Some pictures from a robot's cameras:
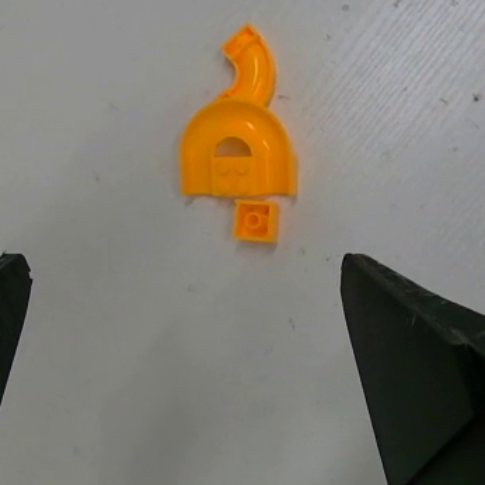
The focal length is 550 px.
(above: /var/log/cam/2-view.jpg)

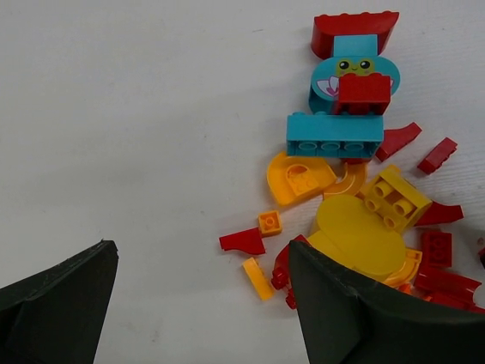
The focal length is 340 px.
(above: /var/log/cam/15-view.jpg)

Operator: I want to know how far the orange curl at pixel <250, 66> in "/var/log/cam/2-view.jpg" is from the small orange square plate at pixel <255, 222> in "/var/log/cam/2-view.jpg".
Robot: 6 cm.
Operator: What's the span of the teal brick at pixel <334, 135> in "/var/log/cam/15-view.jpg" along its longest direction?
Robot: 6 cm.
